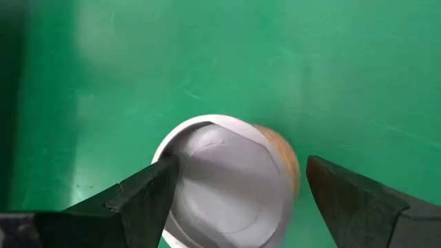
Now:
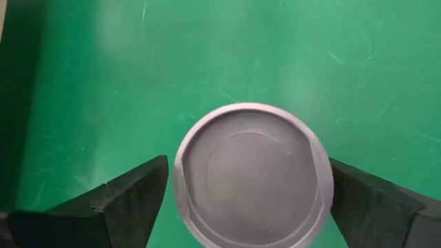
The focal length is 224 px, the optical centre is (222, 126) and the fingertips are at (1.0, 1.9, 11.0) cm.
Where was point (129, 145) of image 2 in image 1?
[105, 145]
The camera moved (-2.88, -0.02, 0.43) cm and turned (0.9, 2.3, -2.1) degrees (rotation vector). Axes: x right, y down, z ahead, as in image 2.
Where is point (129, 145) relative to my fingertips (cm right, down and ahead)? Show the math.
Match in image 1: (105, 145)
Lens distortion: small
Without the rotation = (105, 145) rotated by (-0.9, -2.3, 2.1) degrees = (92, 144)
Parallax in x = 92 − 129 = -37 px
Pixels from centre = 92 − 222 = -130 px
Depth = (focal length × move right − pixels from centre × move ahead) ÷ parallax = (224 × (-2.88) − (-130) × 0.43) ÷ (-37) = (-645.12 − (-55.9)) ÷ (-37) = -589.22 ÷ (-37) = 15.9 cm
Right of the camera = (x − centre x) × depth ÷ focal length = (129 − 222) × 15.9 ÷ 224 = -6.6 cm
Down from the camera = (y − centre y) × depth ÷ focal length = (145 − 126) × 15.9 ÷ 224 = 1.3 cm
From the fingertips = (right, down, depth) − fingertips = (-6.6, 1.3, 15.9) − (1.0, 1.9, 11.0) = (-7.6, -0.6, 4.9) cm
Would closing now pinch that exact spot? no
